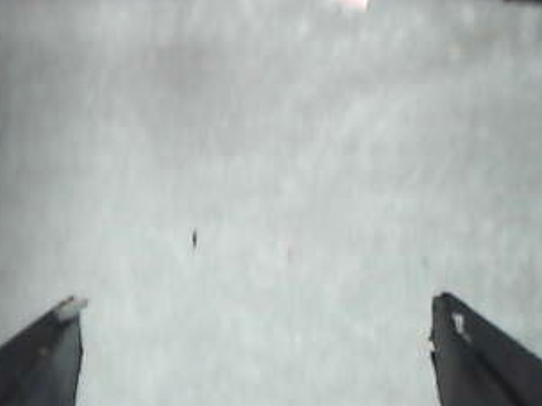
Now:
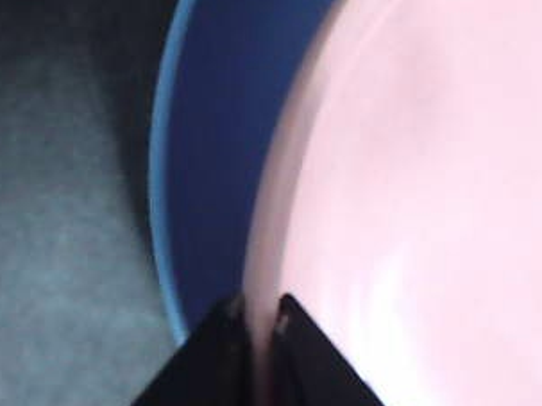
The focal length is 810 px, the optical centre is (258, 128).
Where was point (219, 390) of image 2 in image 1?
on the gripper
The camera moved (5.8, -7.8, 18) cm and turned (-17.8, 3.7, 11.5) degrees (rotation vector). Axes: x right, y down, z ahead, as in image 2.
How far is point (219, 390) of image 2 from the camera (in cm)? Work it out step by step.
Same point in image 1: it moves with the camera, so can't triangulate
Depth by eye ≈ 9.2 cm
